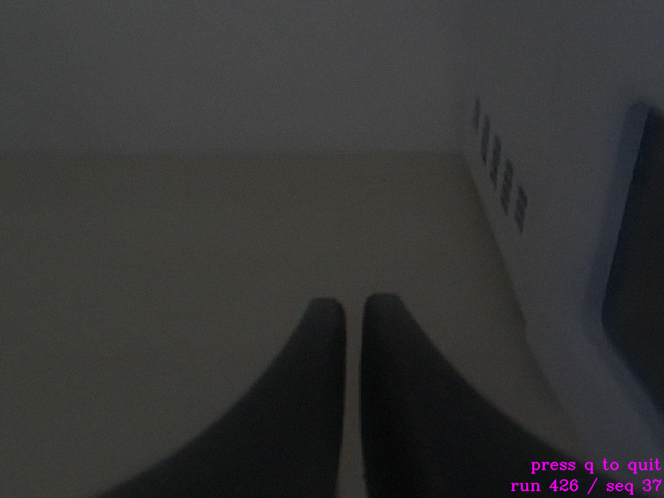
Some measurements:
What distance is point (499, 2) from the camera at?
0.503 m
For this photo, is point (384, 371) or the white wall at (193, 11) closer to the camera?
Point (384, 371)
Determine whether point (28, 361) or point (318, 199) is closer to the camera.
Point (28, 361)
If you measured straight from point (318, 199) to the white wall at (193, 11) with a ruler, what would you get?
0.198 m
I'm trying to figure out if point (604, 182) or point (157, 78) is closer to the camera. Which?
Point (604, 182)
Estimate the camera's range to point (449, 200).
0.617 m
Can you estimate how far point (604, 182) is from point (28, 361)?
0.365 m
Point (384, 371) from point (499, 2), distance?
0.475 m
